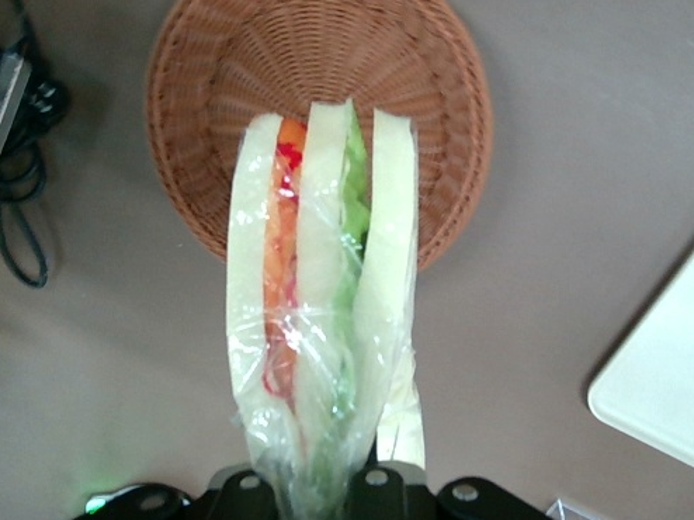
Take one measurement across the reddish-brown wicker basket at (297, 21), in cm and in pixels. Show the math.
Real size ≈ 28.2 cm
Edges: (147, 89), (491, 108)
Size in pixels = √((491 - 147)² + (108 - 89)²) = 345 px
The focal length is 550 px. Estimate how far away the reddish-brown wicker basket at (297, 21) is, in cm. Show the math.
Depth = focal length · real size / size in pixels = 550 · 28.2 / 345 = 45.0 cm
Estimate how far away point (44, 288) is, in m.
0.60
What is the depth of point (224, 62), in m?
0.48
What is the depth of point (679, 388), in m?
0.55
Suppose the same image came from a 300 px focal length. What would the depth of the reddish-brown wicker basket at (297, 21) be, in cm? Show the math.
Depth = focal length · real size / size in pixels = 300 · 28.2 / 345 = 24.5 cm
